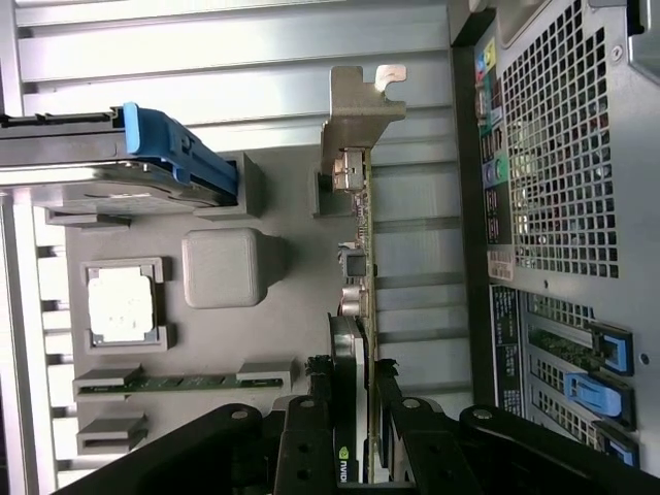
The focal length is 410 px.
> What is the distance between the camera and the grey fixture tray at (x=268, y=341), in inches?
About 11.4in.
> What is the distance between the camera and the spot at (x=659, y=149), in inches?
About 4.9in.
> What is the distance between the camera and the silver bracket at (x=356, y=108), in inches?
About 4.7in.
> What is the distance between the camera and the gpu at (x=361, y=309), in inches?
About 6.2in.
